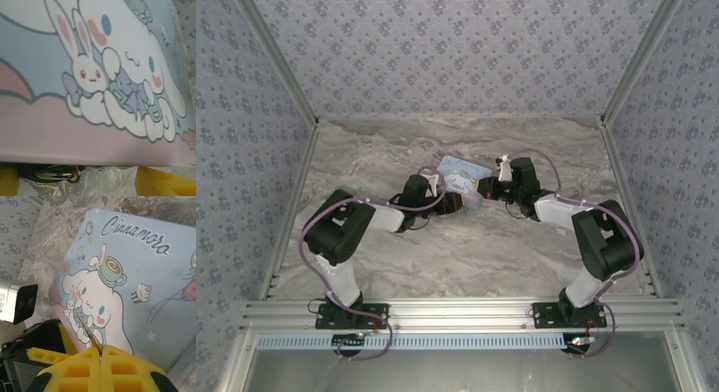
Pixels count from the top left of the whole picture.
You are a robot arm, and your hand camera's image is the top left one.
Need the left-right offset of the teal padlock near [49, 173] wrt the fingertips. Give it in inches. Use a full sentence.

The side-to-side move that centers the gripper on the teal padlock near [49, 173] is 0.6 in to the left.

